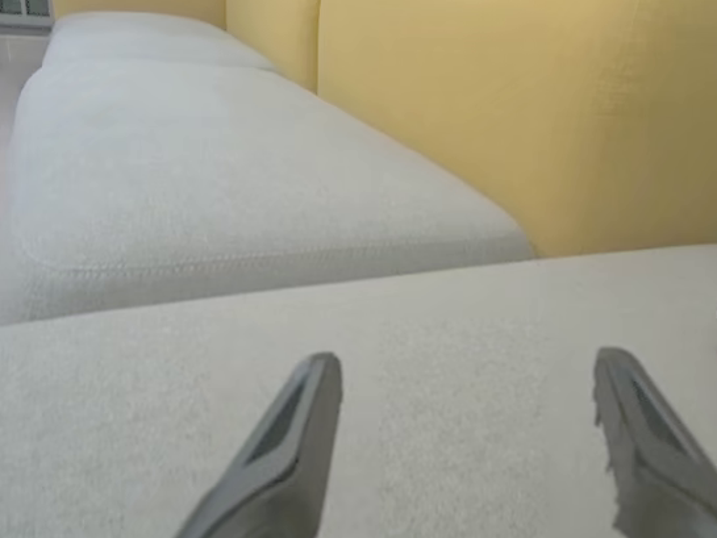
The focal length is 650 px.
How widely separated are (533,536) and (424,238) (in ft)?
1.574

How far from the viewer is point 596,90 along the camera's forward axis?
28.62 inches

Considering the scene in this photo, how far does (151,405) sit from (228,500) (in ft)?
0.901

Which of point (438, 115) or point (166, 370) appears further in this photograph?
point (438, 115)

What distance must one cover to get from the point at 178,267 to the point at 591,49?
1.677 feet

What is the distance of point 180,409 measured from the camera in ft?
1.091

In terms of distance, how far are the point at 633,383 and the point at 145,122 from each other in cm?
94.6

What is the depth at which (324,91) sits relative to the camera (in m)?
1.680

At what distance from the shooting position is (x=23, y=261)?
2.030 ft

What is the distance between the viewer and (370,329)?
41.4cm

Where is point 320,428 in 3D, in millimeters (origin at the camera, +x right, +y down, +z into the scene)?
(-5, 23, 93)

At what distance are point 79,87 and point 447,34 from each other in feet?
2.034

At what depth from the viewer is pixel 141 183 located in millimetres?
728

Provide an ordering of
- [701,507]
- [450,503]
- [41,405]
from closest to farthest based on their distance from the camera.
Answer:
[701,507], [450,503], [41,405]

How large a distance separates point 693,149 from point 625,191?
0.105m

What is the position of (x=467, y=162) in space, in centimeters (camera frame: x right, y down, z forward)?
(17.0, -16.4, 99.2)

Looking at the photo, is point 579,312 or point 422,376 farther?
point 579,312

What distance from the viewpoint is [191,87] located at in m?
1.230

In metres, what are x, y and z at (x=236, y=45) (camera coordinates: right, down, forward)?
(-0.366, -0.689, 2.118)

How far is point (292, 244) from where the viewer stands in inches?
26.07

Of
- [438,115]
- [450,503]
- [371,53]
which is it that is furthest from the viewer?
[371,53]

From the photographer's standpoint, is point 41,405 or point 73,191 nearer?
point 41,405

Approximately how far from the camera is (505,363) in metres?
0.377
